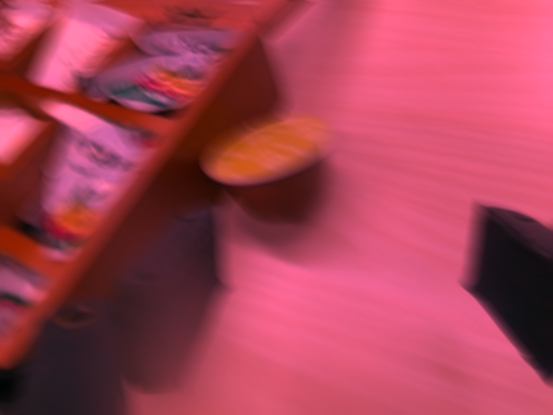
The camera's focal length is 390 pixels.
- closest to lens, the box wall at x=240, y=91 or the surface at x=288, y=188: the surface at x=288, y=188
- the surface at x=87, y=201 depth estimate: 15.7 centimetres
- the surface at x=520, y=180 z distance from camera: 16.0 centimetres
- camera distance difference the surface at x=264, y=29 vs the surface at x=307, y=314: 2.7 centimetres
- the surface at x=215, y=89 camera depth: 16.4 centimetres
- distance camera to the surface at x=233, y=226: 18.8 centimetres
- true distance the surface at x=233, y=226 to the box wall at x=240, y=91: 6.3 centimetres
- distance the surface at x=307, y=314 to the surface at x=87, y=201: 9.8 centimetres
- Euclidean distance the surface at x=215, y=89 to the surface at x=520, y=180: 13.8 centimetres
